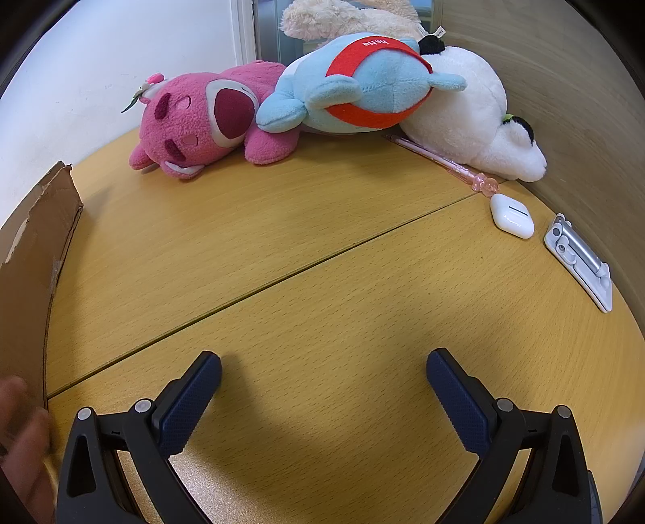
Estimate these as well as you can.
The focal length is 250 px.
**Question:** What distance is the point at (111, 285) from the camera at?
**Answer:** 5.0 in

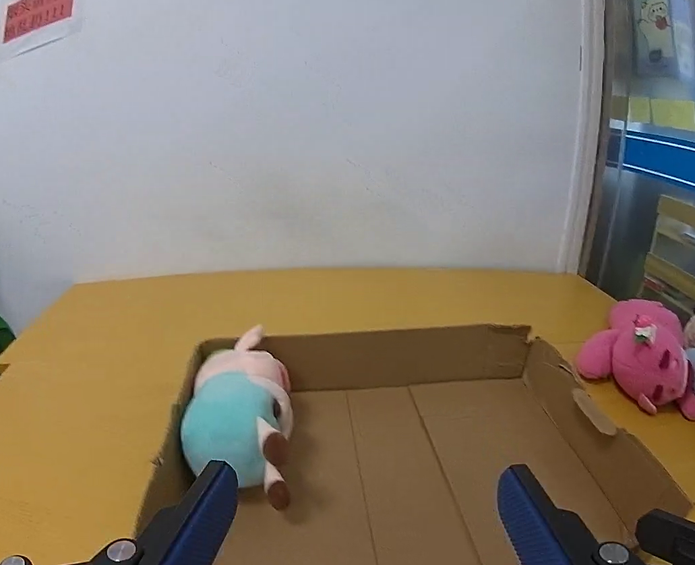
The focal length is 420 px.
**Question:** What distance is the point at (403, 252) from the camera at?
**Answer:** 38.6 in

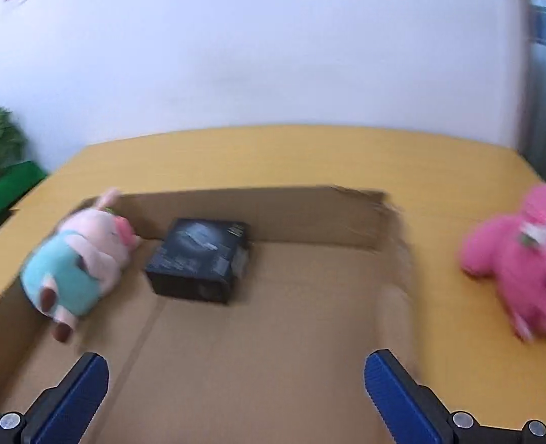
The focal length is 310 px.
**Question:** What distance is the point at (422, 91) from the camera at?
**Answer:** 26.4 in

